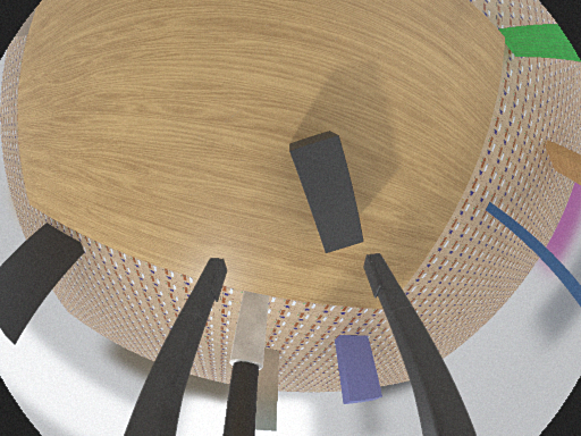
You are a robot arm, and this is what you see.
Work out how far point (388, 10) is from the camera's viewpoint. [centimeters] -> It's about 11.8 centimeters away.
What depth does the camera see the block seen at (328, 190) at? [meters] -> It's about 0.178 meters away.
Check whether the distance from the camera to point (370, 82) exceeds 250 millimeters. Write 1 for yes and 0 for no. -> 0
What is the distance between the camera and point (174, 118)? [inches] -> Maybe 7.1 inches.
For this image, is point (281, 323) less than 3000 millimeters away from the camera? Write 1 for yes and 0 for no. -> 1
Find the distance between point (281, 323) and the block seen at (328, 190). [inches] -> I'd say 72.6 inches.
